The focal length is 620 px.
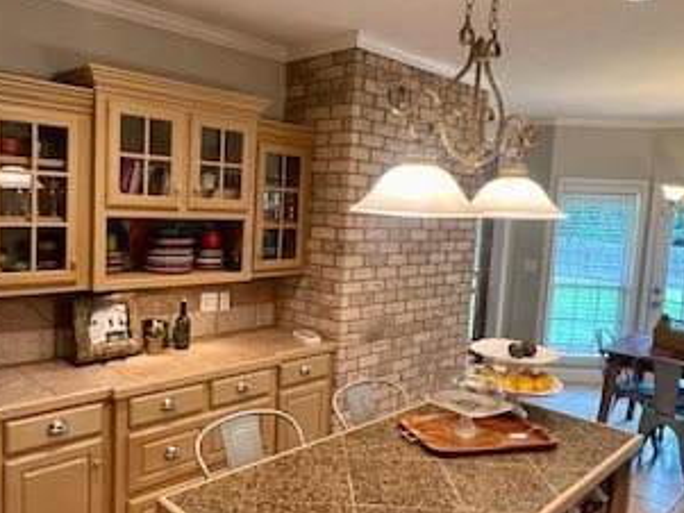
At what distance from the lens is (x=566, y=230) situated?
20.1ft

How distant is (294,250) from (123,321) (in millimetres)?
1074

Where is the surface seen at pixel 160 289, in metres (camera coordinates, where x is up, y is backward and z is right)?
(-0.17, -3.17, -0.96)

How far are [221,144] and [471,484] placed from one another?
80.9 inches

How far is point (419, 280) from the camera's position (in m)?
3.96

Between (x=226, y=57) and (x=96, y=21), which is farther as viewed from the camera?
(x=226, y=57)

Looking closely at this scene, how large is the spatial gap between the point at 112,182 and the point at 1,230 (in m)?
0.50

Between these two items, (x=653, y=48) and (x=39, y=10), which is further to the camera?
(x=653, y=48)

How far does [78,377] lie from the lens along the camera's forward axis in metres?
2.60

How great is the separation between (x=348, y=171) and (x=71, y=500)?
2.09 metres

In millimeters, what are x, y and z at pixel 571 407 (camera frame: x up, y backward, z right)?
(-1282, -5341, 1927)

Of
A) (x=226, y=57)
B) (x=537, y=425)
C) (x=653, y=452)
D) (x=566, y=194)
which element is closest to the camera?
(x=537, y=425)

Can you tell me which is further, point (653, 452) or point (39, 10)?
point (653, 452)

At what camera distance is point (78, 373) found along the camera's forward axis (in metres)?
2.67

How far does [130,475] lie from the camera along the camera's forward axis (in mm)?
2585

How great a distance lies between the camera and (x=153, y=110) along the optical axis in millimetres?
2806

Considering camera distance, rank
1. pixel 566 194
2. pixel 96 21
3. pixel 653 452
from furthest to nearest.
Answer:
1. pixel 566 194
2. pixel 653 452
3. pixel 96 21

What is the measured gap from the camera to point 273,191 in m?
3.46

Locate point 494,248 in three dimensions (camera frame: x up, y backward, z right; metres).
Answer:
(0.08, -6.27, 1.50)

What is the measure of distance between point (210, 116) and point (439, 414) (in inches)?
69.8

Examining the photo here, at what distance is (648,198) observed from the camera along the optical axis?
5.96 metres

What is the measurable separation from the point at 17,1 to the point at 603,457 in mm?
2934

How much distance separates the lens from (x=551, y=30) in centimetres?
324
